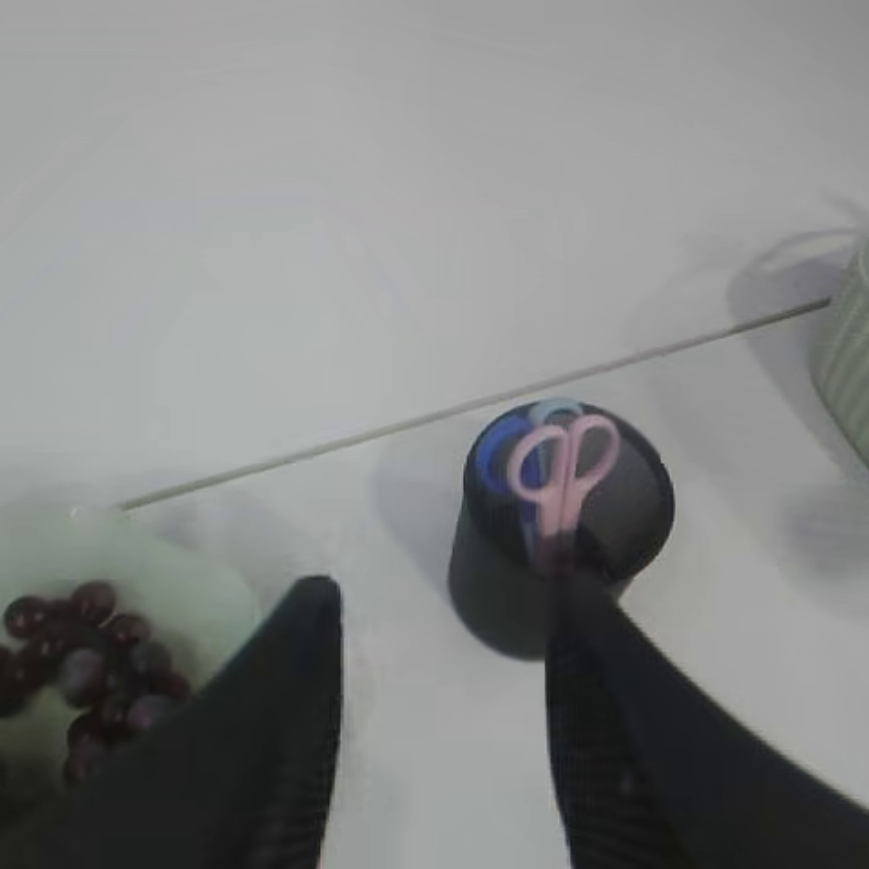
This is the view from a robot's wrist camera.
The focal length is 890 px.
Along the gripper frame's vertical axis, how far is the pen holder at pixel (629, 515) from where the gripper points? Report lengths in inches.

3.9 down

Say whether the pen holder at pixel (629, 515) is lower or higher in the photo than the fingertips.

Higher

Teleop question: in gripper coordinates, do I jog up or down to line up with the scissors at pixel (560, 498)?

down

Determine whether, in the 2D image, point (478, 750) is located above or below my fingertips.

Below

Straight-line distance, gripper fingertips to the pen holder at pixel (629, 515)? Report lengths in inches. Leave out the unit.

10.0

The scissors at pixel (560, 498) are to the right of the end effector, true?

Yes

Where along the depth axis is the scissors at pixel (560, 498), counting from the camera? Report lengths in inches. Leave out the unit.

14.4

